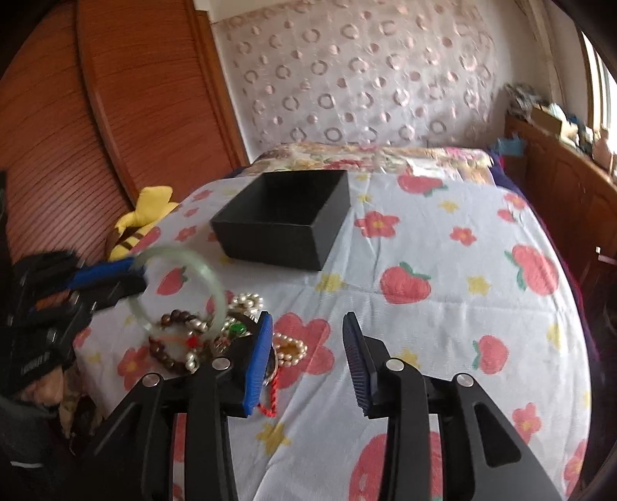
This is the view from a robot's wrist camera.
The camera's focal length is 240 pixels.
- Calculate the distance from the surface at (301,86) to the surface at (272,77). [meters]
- 0.289m
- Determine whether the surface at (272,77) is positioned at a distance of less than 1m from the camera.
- no
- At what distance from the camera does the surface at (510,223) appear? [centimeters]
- 23.7cm
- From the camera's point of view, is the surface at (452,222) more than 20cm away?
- yes
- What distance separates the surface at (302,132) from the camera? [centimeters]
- 202.2cm
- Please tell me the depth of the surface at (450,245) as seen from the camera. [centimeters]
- 23.3cm
